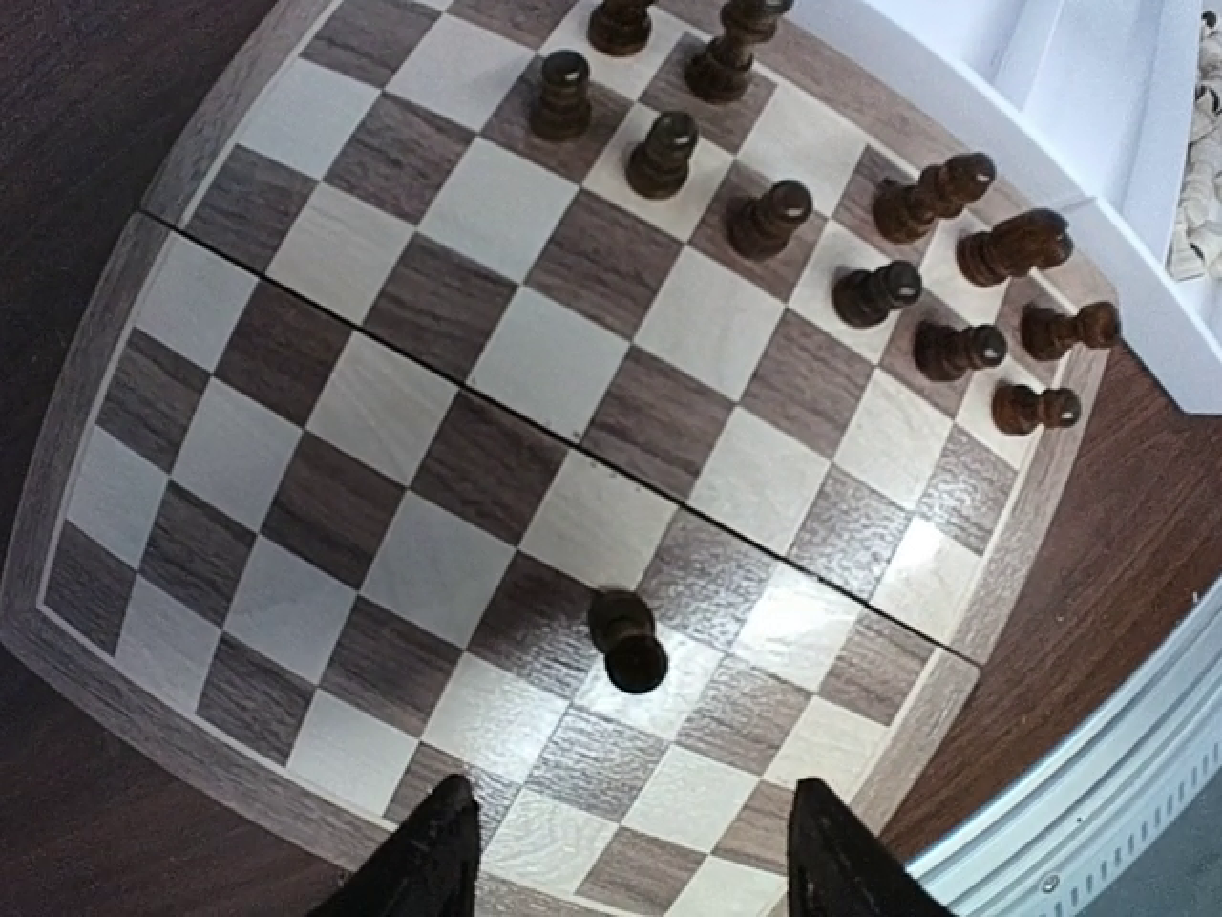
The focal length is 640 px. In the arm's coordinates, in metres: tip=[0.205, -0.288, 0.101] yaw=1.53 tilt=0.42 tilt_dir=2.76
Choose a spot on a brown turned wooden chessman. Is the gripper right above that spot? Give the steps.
Brown turned wooden chessman: at (905, 211)
Going straight down, the gripper lands at: (596, 676)
Offset right in the picture ≈ 0.081 m
Offset up in the picture ≈ 0.122 m
Picture right, in the arm's axes = (cos(yaw), sin(yaw)) = (cos(1.53), sin(1.53)) = (0.041, 0.999)
Picture up, in the arm's axes = (-sin(yaw), cos(yaw)) = (-0.999, 0.041)
Move = offset right * picture right + offset up * picture up = 0.081 * (0.041, 0.999) + 0.122 * (-0.999, 0.041) = (-0.119, 0.086) m
Goal = tip + move = (0.205, -0.288) + (-0.119, 0.086) = (0.086, -0.202) m
Length of the move = sqrt((-0.119)^2 + 0.086^2) = 0.147 m
Lined up (within 0.02 m)? 0.147 >= 0.02, so no
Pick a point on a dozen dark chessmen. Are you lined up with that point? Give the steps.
Dozen dark chessmen: at (1033, 239)
Going straight down, the gripper lands at: (596, 676)
Offset right in the picture ≈ 0.110 m
Offset up in the picture ≈ 0.114 m
Picture right, in the arm's axes = (cos(yaw), sin(yaw)) = (cos(1.53), sin(1.53)) = (0.041, 0.999)
Picture up, in the arm's axes = (-sin(yaw), cos(yaw)) = (-0.999, 0.041)
Move = offset right * picture right + offset up * picture up = 0.110 * (0.041, 0.999) + 0.114 * (-0.999, 0.041) = (-0.109, 0.115) m
Goal = tip + move = (0.205, -0.288) + (-0.109, 0.115) = (0.096, -0.173) m
Length of the move = sqrt((-0.109)^2 + 0.115^2) = 0.158 m
Lined up (within 0.02 m)? 0.158 >= 0.02, so no
